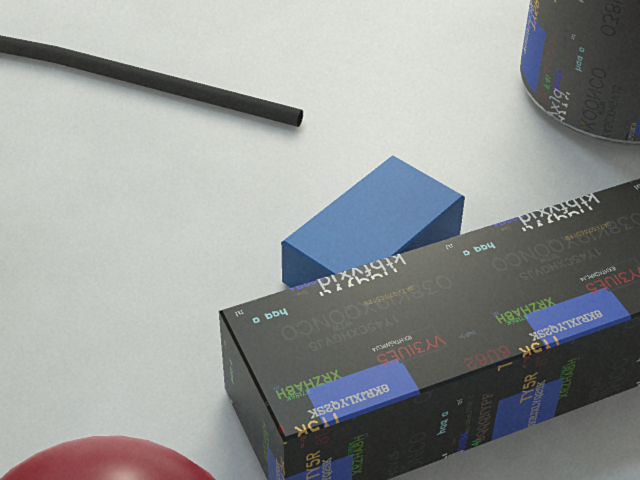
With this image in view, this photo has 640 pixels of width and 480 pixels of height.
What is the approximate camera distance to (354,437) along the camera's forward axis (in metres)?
0.294

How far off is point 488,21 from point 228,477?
22.6cm

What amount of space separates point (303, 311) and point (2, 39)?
0.196 metres

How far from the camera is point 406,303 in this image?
313 mm

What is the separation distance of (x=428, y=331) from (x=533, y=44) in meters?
0.146

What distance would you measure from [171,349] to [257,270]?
0.040 m

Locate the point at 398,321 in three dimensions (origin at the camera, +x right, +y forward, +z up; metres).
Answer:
(0.020, 0.309, -0.021)

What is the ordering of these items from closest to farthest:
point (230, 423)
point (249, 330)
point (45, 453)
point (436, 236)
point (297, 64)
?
1. point (45, 453)
2. point (249, 330)
3. point (230, 423)
4. point (436, 236)
5. point (297, 64)

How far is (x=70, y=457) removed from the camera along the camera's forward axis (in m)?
0.246

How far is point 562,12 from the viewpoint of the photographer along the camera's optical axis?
38.8 cm

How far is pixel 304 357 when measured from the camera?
300 mm

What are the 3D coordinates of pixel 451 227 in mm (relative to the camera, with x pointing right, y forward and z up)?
(41, 370, 4)

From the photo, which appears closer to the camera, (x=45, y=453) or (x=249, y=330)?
(x=45, y=453)

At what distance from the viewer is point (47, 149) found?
408mm

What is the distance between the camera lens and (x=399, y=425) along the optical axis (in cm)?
29.9

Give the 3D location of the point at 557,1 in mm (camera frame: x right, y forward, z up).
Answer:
(77, 388, 78)

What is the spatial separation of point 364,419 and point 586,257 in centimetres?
8.1

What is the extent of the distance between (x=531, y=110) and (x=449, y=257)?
11.9 cm

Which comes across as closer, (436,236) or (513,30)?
(436,236)

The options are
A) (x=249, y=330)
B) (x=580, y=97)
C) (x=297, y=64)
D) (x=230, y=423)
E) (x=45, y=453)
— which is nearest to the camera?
(x=45, y=453)

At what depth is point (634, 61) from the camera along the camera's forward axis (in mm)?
383

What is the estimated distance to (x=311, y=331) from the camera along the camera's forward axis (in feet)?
1.004
